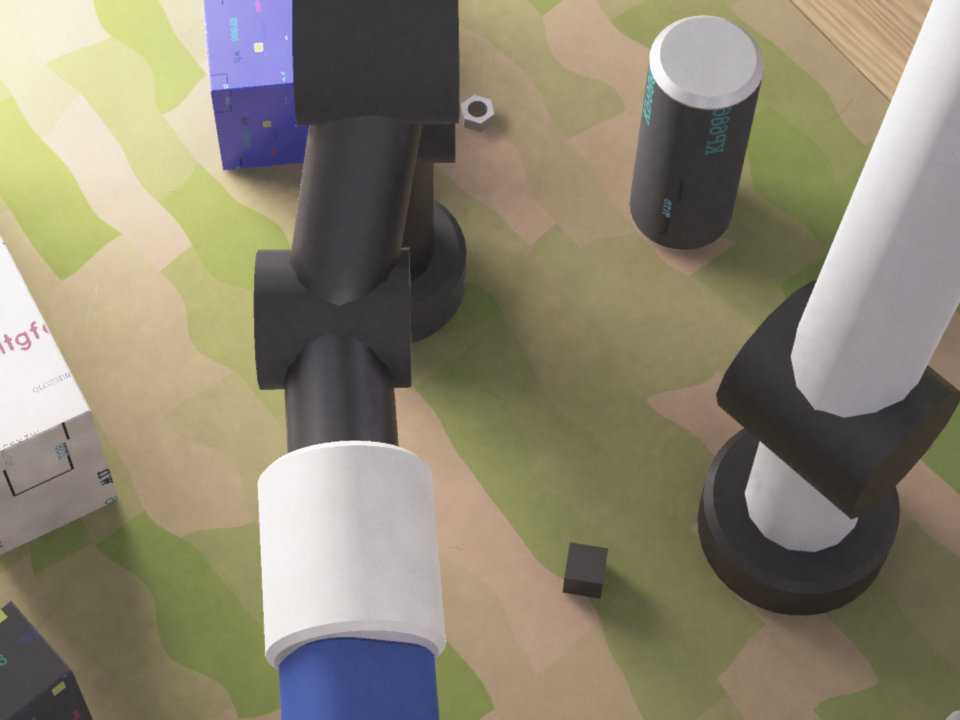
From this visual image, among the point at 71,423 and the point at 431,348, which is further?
the point at 431,348

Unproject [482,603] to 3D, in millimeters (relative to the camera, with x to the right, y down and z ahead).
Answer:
(1, 114, 1030)

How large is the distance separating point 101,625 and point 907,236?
43.3cm

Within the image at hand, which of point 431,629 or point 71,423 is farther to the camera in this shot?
point 71,423

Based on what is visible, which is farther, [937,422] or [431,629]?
[937,422]

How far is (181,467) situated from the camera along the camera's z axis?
1.06 metres

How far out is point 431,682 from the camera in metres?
0.83

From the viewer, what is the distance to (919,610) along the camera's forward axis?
1.03 metres

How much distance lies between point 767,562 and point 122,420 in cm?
31.9

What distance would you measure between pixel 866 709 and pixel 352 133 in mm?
372

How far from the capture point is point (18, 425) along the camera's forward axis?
966 mm

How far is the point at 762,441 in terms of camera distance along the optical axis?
3.065 feet

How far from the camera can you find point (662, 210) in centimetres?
109.1

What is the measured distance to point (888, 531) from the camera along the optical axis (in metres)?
1.01

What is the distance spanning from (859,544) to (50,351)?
37.8cm

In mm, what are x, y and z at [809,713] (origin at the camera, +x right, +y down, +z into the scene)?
(151, 162, 1007)

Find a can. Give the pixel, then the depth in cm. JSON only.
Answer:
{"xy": [694, 131], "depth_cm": 102.5}

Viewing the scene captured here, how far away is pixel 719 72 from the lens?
1012 millimetres
